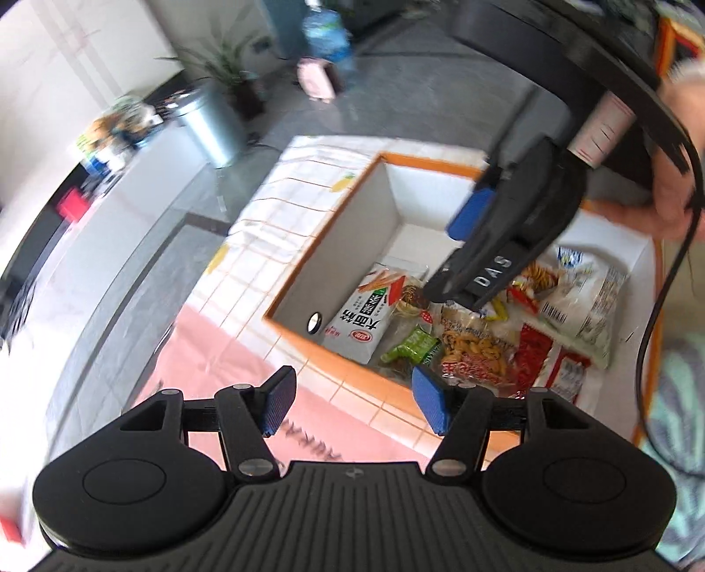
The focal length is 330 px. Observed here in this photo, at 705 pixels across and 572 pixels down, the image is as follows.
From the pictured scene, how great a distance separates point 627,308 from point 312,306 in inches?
11.88

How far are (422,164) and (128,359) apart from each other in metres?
1.176

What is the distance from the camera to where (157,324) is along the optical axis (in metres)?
1.013

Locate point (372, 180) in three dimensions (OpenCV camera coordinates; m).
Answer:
(0.021, -0.117, 0.321)

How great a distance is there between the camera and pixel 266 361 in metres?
0.332

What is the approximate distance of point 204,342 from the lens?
369 millimetres

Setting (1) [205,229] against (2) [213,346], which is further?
(1) [205,229]

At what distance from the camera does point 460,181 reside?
0.299 meters

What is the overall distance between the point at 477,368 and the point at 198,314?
0.340m

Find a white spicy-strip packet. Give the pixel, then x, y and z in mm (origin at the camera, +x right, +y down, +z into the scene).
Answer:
(361, 315), at (9, 19, 305)

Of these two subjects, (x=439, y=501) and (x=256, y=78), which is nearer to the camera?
(x=439, y=501)

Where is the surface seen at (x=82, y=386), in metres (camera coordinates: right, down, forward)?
(-1.138, 0.390, 0.989)

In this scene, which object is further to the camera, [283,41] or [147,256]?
[283,41]

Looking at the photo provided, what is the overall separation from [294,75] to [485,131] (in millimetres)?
1451

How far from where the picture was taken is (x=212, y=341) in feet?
1.200

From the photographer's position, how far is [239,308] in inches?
14.95

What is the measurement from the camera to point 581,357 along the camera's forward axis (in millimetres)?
238

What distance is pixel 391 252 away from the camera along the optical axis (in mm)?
359

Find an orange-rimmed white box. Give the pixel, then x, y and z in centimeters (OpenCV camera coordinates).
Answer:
(334, 232), at (-1.6, -5.5, 29.1)
